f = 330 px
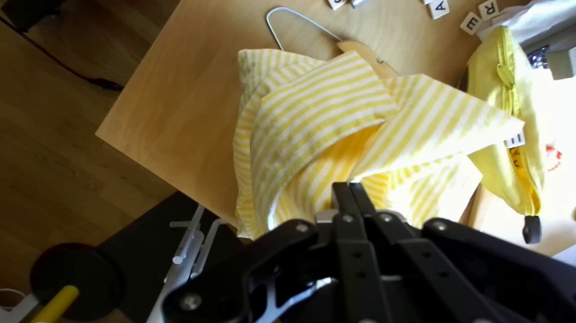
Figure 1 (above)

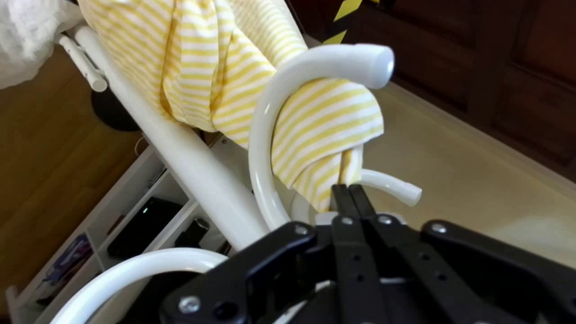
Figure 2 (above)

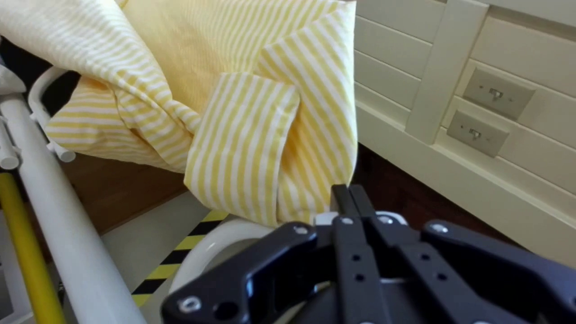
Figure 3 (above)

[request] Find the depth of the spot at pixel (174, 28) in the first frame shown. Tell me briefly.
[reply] About 35.6 cm.
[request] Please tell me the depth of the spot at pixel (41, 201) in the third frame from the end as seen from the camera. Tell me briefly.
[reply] Close to 122.2 cm.
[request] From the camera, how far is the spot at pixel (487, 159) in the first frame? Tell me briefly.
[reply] I'd say 32.5 cm.
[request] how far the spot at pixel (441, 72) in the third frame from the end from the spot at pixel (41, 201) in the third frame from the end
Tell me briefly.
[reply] It's about 140.3 cm.
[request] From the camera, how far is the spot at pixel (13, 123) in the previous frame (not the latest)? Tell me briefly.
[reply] It's roughly 134.3 cm from the lens.
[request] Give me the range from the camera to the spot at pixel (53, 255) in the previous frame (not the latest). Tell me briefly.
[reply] I'd say 181.0 cm.
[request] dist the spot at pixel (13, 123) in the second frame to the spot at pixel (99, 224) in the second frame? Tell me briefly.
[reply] About 61.9 cm apart.
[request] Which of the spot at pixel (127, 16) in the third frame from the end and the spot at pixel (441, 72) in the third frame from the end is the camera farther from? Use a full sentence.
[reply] The spot at pixel (127, 16) in the third frame from the end is deeper.
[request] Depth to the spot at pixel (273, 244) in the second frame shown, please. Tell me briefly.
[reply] Maybe 11.0 cm.
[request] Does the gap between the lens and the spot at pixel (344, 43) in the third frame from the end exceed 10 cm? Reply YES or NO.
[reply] YES
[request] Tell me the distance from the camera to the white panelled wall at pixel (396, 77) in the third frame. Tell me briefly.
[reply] Around 78.7 cm.
